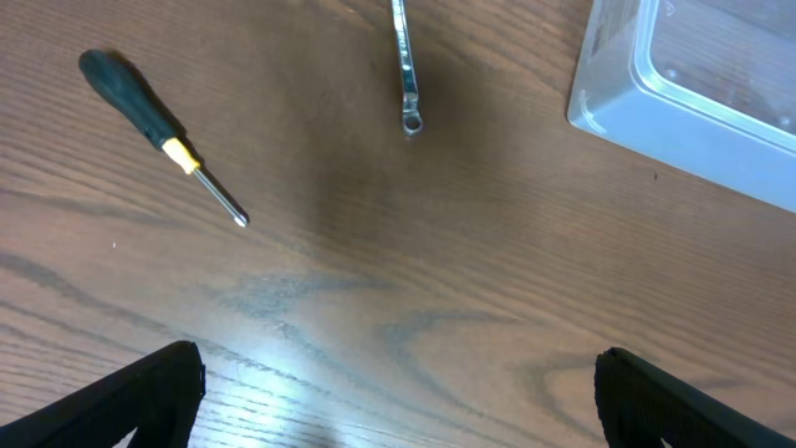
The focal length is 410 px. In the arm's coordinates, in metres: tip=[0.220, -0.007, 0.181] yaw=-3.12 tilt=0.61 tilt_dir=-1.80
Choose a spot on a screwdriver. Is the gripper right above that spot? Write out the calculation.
Screwdriver: pixel (112, 79)
Spot straight below the gripper: (349, 307)
Offset right in the picture ≈ -0.157 m
Offset up in the picture ≈ 0.145 m
Picture right, in the arm's axes = (cos(yaw), sin(yaw)) = (cos(-3.12), sin(-3.12)) = (-1.000, -0.022)
Picture up, in the arm's axes = (-sin(yaw), cos(yaw)) = (0.022, -1.000)
Move = offset right × picture right + offset up × picture up = -0.157 × (-1.000, -0.022) + 0.145 × (0.022, -1.000) = (0.160, -0.142) m
Target = tip + move = (0.220, -0.007) + (0.160, -0.142) = (0.380, -0.149) m
Length of the move = √(0.160² + (-0.142)²) = 0.214 m
Lined up (within 0.02 m)? 0.214 ≥ 0.02, so no
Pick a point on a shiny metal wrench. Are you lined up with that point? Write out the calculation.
Shiny metal wrench: pixel (413, 122)
Spot straight below the gripper: (349, 307)
Offset right in the picture ≈ 0.044 m
Offset up in the picture ≈ 0.137 m
Picture right, in the arm's axes = (cos(yaw), sin(yaw)) = (cos(-3.12), sin(-3.12)) = (-1.000, -0.022)
Picture up, in the arm's axes = (-sin(yaw), cos(yaw)) = (0.022, -1.000)
Move = offset right × picture right + offset up × picture up = 0.044 × (-1.000, -0.022) + 0.137 × (0.022, -1.000) = (-0.041, -0.138) m
Target = tip + move = (0.220, -0.007) + (-0.041, -0.138) = (0.179, -0.145) m
Length of the move = √((-0.041)² + (-0.138)²) = 0.144 m
Lined up (within 0.02 m)? 0.144 ≥ 0.02, so no
